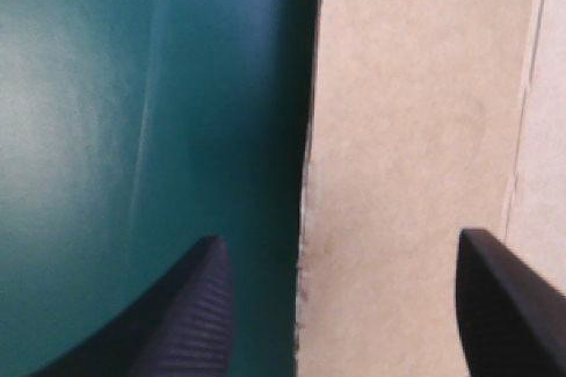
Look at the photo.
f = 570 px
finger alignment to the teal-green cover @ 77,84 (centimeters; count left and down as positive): (8.2, -2.1)
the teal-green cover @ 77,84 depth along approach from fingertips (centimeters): 7.1
